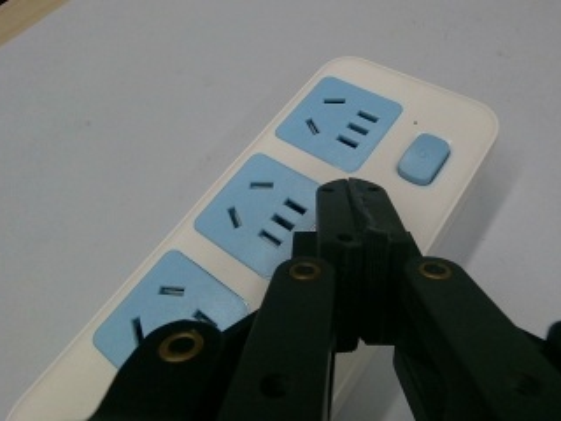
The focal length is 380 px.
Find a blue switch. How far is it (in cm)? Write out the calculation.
Position in the image: (423, 158)
Edge pixels: (409, 149), (439, 170)
Size in pixels = sqrt((439 - 409)^2 + (170 - 149)^2) = 37 px
Actual size: about 1.2 cm
Depth = focal length * actual size / size in pixels = 380 * 1.2 / 37 = 12.3 cm
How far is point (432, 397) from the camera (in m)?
0.066
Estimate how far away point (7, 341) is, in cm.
14.0
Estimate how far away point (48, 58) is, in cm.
22.1
